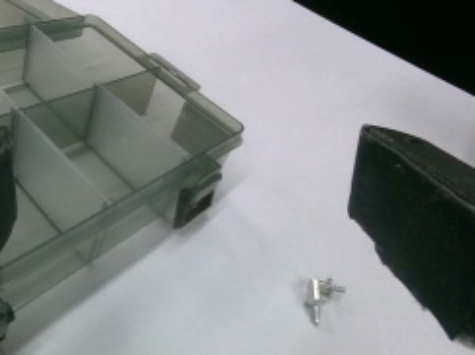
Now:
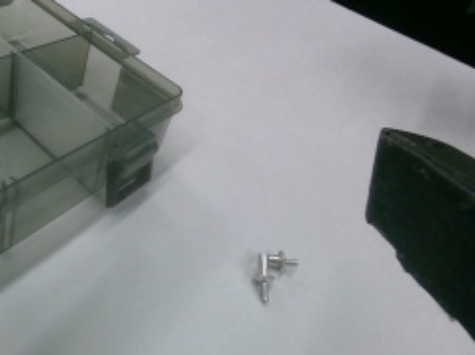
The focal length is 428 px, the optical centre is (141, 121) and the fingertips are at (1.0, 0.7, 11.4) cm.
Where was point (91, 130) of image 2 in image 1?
[168, 160]
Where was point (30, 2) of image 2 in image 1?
[99, 36]
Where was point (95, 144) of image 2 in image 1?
[172, 173]
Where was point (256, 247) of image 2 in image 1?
[306, 273]
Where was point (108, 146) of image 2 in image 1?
[182, 175]
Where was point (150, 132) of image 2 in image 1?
[217, 163]
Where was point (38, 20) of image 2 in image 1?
[103, 51]
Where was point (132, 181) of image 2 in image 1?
[195, 206]
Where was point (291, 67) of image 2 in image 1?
[332, 105]
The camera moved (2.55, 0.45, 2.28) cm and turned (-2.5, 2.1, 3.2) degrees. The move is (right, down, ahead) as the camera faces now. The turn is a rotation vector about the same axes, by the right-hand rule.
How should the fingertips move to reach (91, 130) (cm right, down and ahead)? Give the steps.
Match in image 1: (168, 160)
Lens distortion: small
Without the rotation = (168, 160) rotated by (2.5, -2.1, -3.2) degrees = (154, 140)
Parallax in x = 154 − 91 = 63 px
Pixels from centre = 154 − 141 = 13 px
Depth = (focal length × move right − pixels from centre × move ahead) / parallax = (428 × 2.55 − 13 × 2.28) / 63 = (1091.4 − 29.64) / 63 = 1061.76 / 63 = 16.9 cm
Right of the camera = (x − centre x) × depth / focal length = (91 − 141) × 16.9 / 428 = -2.0 cm
Down from the camera = (y − centre y) × depth / focal length = (130 − 121) × 16.9 / 428 = 0.4 cm
Offset = (right, down, depth) − fingertips = (-2.0, 0.4, 16.9) − (1.0, 0.7, 11.4) = (-3.0, -0.3, 5.5) cm
Between the fingers? no
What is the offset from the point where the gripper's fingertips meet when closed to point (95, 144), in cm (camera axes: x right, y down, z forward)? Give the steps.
Match in image 1: (172, 173)
Lens distortion: small
Without the rotation = (172, 173) rotated by (2.5, -2.1, -3.2) degrees = (158, 153)
Parallax in x = 158 − 95 = 63 px
Pixels from centre = 158 − 141 = 17 px
Depth = (focal length × move right − pixels from centre × move ahead) / parallax = (428 × 2.55 − 17 × 2.28) / 63 = (1091.4 − 38.76) / 63 = 1052.64 / 63 = 16.7 cm
Right of the camera = (x − centre x) × depth / focal length = (95 − 141) × 16.7 / 428 = -1.8 cm
Down from the camera = (y − centre y) × depth / focal length = (144 − 121) × 16.7 / 428 = 0.9 cm
Offset = (right, down, depth) − fingertips = (-1.8, 0.9, 16.7) − (1.0, 0.7, 11.4) = (-2.8, 0.2, 5.3) cm
Between the fingers? no
